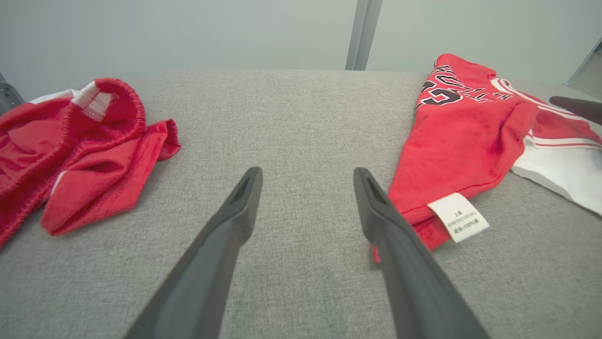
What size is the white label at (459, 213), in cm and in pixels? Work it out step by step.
Actual size ≈ 2.4 cm
Opposite edges: (445, 225), (472, 204)
Size in the image = √((472 − 445)² + (225 − 204)²) = 34 px
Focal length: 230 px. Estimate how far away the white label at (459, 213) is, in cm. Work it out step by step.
Distance = focal length × actual size ÷ size in the image = 230 × 2.4 ÷ 34 = 16.2 cm
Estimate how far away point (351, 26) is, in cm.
64.3
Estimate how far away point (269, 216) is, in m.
0.172
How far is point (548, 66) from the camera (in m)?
0.850
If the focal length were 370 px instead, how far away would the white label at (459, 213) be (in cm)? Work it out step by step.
Distance = focal length × actual size ÷ size in the image = 370 × 2.4 ÷ 34 = 26.1 cm
